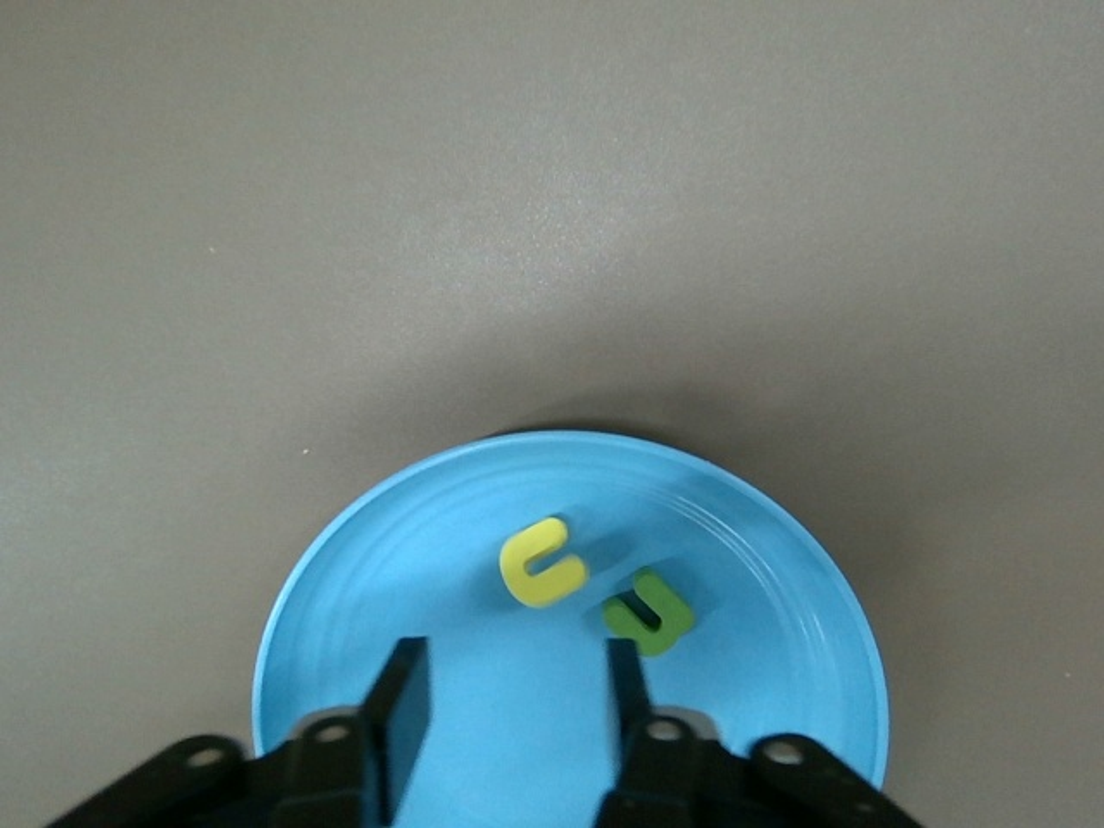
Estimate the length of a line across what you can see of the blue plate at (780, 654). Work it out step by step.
Real size ≈ 18.0 cm
Edges: (266, 629), (868, 629)
Size in the image = 868 − 266 = 602 px
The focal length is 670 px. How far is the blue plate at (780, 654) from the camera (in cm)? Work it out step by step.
Depth = focal length × real size ÷ size in the image = 670 × 18.0 ÷ 602 = 20.0 cm
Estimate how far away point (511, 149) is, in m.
0.200
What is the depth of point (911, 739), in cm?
22.6
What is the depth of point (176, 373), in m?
0.216
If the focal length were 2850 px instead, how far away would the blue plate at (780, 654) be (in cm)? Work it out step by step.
Depth = focal length × real size ÷ size in the image = 2850 × 18.0 ÷ 602 = 85.2 cm
